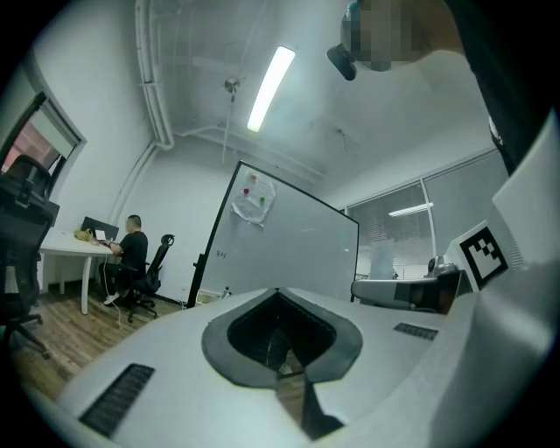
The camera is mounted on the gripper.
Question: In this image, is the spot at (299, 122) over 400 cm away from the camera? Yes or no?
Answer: No

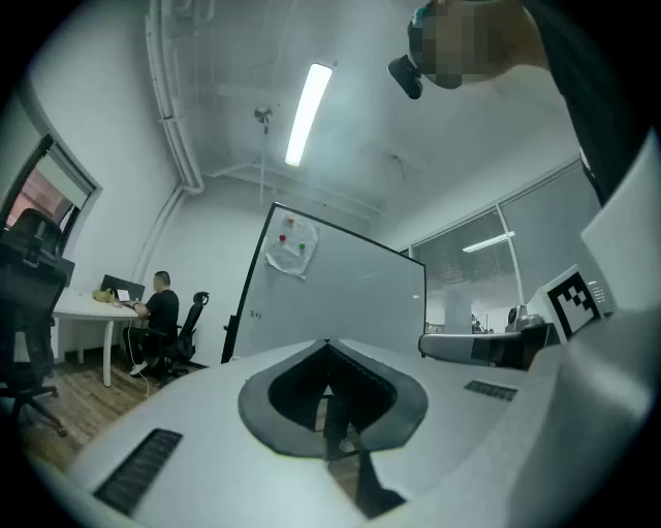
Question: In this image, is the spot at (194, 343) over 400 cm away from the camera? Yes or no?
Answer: No

